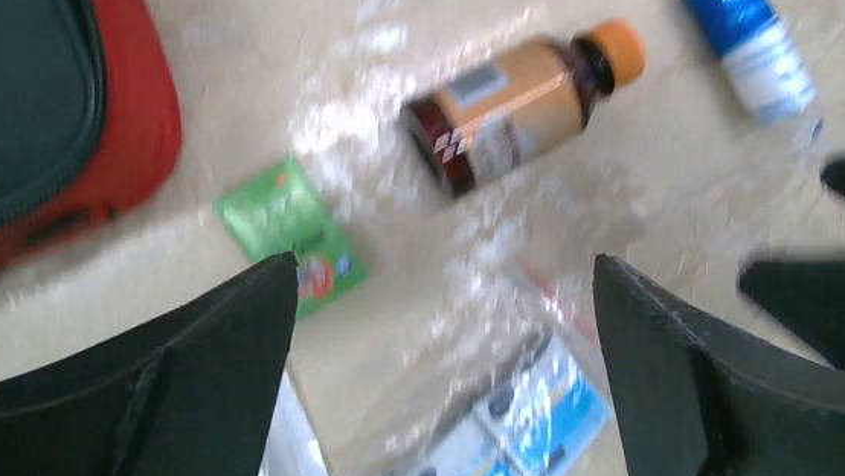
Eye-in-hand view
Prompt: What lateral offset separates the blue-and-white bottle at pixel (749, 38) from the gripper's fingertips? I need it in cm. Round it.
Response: right by 13 cm

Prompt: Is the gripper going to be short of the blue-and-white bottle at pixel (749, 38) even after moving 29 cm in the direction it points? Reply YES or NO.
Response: NO

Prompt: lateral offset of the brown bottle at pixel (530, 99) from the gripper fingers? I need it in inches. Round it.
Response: right by 1 in

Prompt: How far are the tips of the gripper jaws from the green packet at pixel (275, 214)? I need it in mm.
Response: 106 mm

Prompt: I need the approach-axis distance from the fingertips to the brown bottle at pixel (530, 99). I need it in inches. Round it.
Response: 3 in

